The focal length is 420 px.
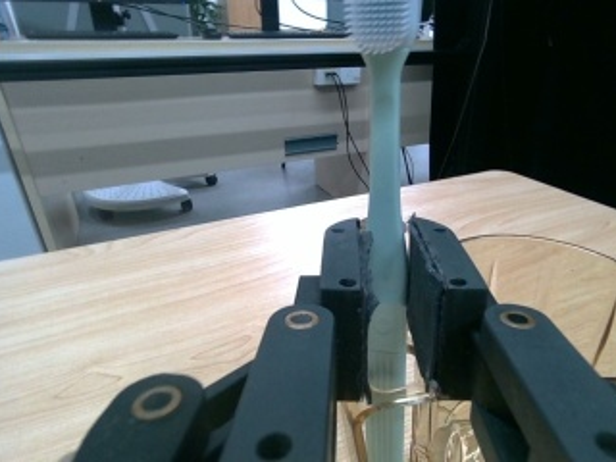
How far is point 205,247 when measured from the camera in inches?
15.07

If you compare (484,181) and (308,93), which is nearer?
(484,181)

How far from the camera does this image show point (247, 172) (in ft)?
8.161

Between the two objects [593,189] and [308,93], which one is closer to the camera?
[593,189]

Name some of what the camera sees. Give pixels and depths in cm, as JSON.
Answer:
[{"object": "toothbrush", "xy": [382, 193], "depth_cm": 11.3}]

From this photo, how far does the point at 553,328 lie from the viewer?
66 mm

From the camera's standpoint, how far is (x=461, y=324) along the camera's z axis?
7.7cm

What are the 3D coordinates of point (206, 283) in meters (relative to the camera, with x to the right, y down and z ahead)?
(-0.077, 0.040, 0.327)

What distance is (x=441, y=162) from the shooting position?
4.911 feet

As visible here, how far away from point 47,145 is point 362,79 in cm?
104.6

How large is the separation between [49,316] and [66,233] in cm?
148.0

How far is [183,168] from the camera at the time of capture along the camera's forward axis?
4.807 feet

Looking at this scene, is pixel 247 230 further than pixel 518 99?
No

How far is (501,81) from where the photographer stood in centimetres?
132.3

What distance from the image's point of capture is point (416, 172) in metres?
1.793

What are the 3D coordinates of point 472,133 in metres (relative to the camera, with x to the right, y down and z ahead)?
(0.554, -0.328, 1.363)

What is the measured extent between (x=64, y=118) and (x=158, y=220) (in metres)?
0.699

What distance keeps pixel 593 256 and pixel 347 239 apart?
4.08 inches
